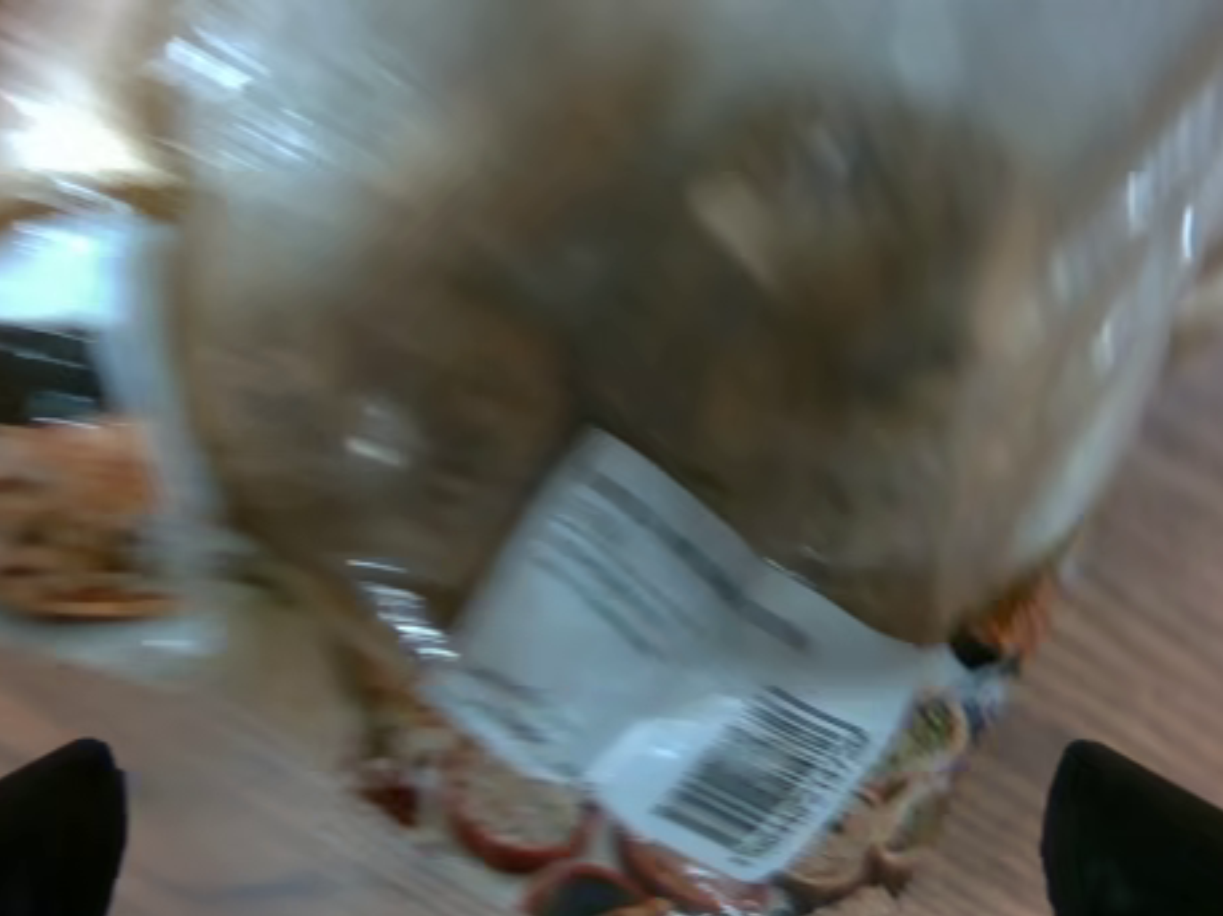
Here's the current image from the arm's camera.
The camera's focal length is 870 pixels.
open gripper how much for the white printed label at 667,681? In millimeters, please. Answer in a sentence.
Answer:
In reality, the white printed label at 667,681 is 48 mm wide.
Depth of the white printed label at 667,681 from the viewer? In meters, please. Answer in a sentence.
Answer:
The white printed label at 667,681 sits 0.098 m from the camera.
